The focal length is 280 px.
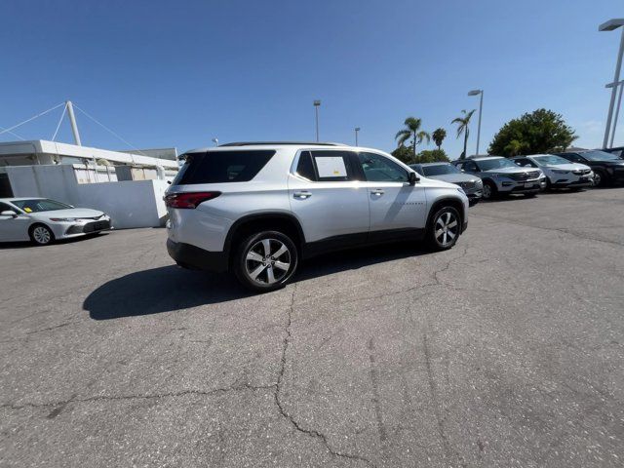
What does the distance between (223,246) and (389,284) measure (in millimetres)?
2117

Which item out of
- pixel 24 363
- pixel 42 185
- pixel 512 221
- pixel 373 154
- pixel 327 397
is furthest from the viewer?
pixel 42 185

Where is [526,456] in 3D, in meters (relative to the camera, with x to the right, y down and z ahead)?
(1.12, 1.16, 1.45)

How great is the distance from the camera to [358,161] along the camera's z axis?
409 centimetres

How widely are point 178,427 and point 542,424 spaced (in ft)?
7.09

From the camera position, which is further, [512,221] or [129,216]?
[129,216]

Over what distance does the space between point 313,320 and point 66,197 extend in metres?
13.4

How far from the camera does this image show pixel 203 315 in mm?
3064

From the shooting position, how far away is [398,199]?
4266 mm

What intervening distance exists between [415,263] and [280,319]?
2.43m

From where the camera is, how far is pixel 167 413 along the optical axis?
1826 mm

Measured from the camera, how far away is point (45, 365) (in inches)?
93.8

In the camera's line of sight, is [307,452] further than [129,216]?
No

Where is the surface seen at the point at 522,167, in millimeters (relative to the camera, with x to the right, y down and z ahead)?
(8759, -2784, 11688)

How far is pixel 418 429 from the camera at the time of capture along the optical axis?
1.63 m

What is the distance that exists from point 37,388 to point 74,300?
196 centimetres

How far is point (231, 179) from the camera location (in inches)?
130

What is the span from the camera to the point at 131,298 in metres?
3.65

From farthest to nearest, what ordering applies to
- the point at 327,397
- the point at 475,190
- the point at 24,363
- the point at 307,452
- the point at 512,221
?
the point at 475,190 > the point at 512,221 > the point at 24,363 > the point at 327,397 > the point at 307,452

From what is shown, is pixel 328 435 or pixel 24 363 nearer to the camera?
pixel 328 435

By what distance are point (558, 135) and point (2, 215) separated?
4022 cm

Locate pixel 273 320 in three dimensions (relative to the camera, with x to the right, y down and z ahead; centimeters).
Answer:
(-40, 89, 288)

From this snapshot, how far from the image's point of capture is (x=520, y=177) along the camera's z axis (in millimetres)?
10773
